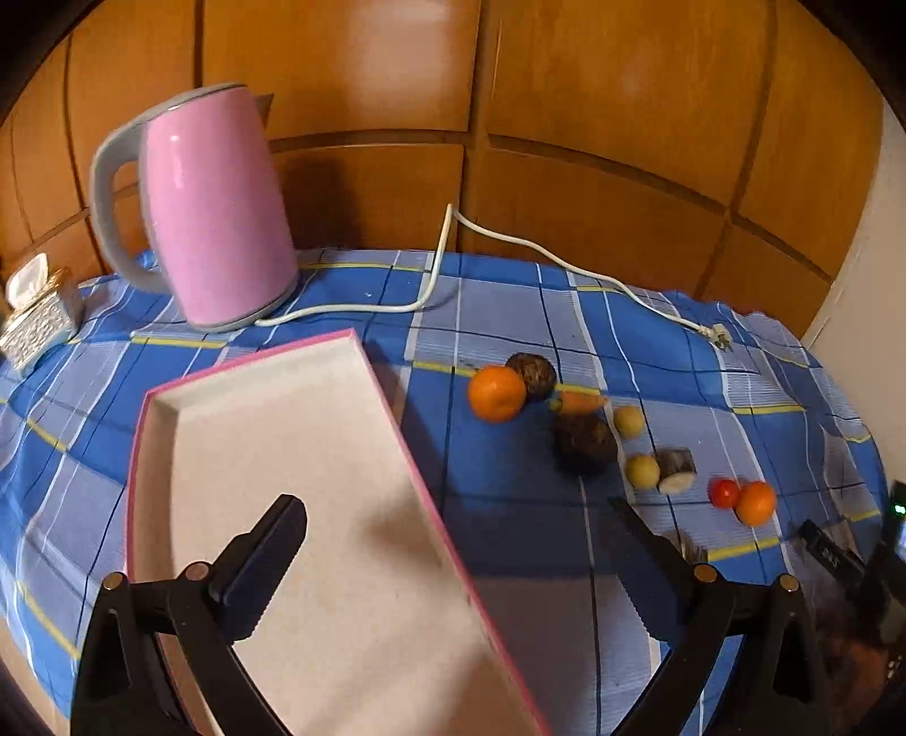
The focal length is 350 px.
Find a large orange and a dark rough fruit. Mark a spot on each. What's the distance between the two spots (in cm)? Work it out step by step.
Large orange: pixel (497, 392), depth: about 23.3 cm
Dark rough fruit: pixel (531, 375), depth: about 26.3 cm
Offset in the image plane: about 3.4 cm
Depth offset = 26.3 - 23.3 = 3.0 cm
Straight-line distance = sqrt(offset in the image plane^2 + depth offset^2) = sqrt(3.4^2 + 3.0^2) = 4.5 cm
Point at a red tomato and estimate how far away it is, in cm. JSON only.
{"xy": [723, 493], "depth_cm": 20.5}
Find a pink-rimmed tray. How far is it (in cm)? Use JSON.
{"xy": [272, 453], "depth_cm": 21.3}
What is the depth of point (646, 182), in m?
0.339
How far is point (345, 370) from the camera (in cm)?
25.9
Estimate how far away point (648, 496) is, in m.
0.220
